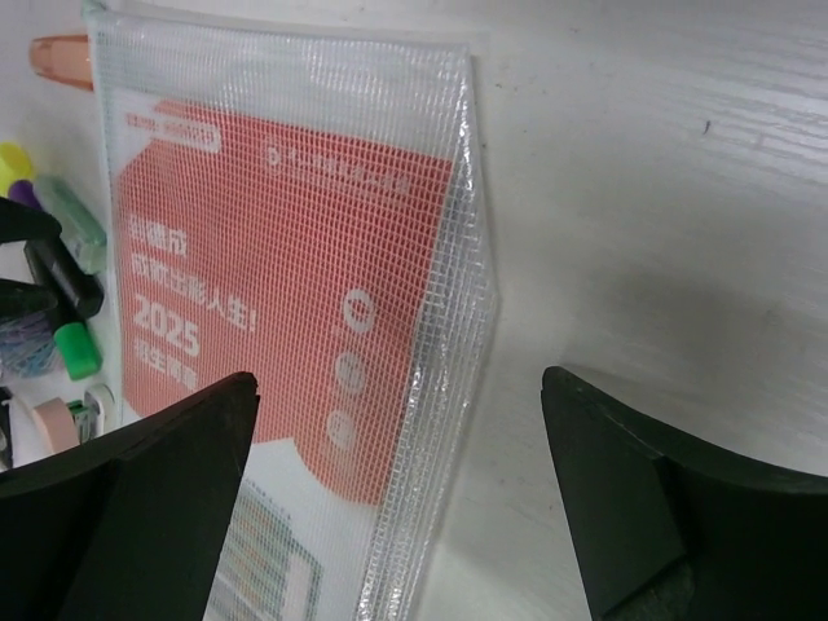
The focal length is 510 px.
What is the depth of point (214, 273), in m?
0.24
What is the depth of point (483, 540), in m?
0.18
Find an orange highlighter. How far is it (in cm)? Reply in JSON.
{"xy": [58, 57], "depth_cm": 27.5}
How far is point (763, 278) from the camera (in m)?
0.12
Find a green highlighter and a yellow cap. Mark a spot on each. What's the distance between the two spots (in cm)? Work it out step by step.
Green highlighter: pixel (73, 339), depth ≈ 33.3 cm
Yellow cap: pixel (16, 164), depth ≈ 34.3 cm
Gap in the image plane ≈ 12.7 cm
Depth gap = 34.3 − 33.3 = 1.0 cm
Straight-line distance = √(gap in the image plane² + depth gap²) = √(12.7² + 1.0²) = 12.7 cm
